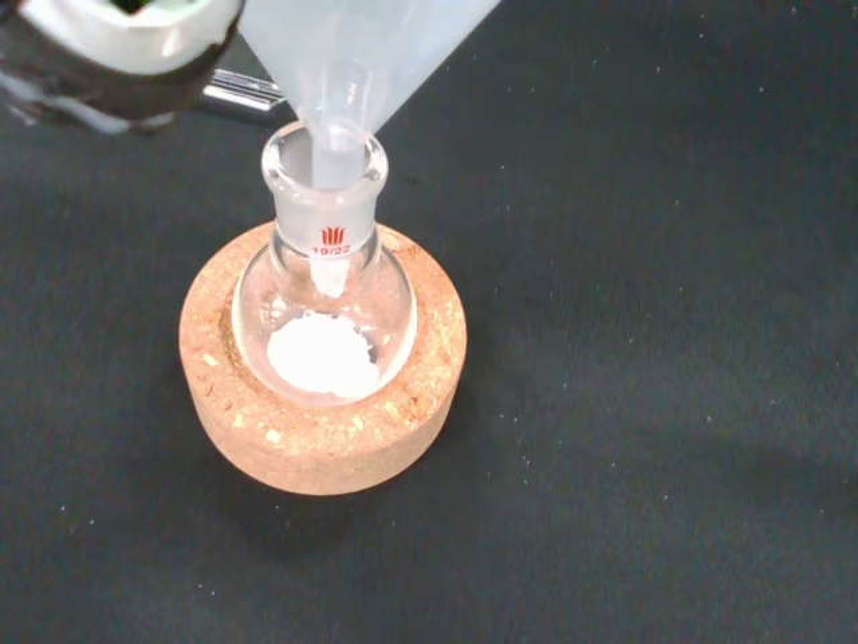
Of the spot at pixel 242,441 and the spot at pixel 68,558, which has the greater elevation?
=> the spot at pixel 242,441
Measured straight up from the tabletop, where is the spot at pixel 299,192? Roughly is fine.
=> approx. 4 inches
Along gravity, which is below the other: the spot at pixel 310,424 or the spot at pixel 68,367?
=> the spot at pixel 68,367
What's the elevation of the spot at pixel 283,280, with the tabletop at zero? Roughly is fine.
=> approx. 2 inches
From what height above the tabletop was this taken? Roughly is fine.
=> approx. 9 inches
